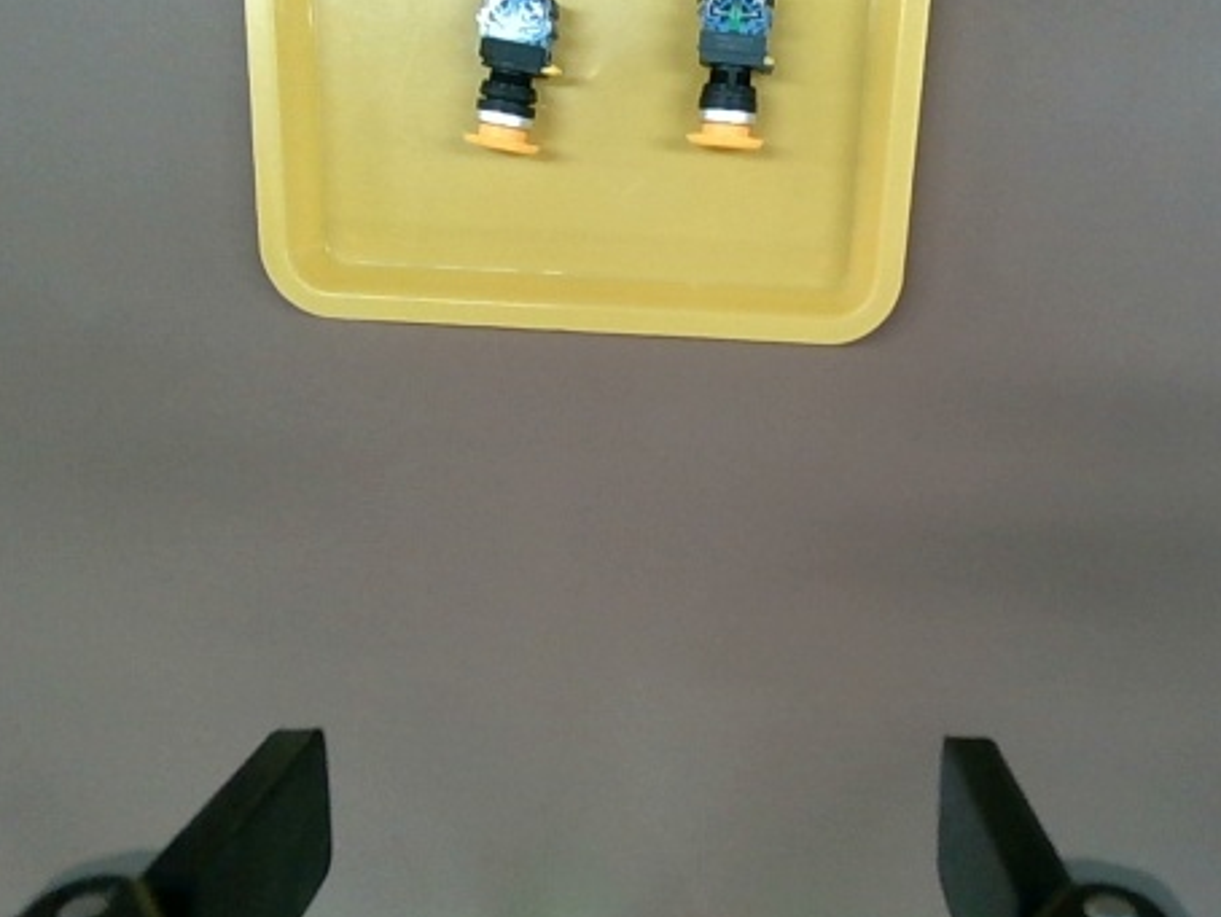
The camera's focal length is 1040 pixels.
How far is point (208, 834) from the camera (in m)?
0.120
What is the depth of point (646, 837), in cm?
65.7
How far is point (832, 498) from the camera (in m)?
0.597
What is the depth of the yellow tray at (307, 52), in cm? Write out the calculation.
Physical size: about 33.5 cm
Edge pixels: (248, 34), (922, 70)
Size in the image = sqrt((922 - 248)^2 + (70 - 34)^2) = 675 px
Depth = focal length * physical size / size in the image = 1040 * 33.5 / 675 = 51.6 cm
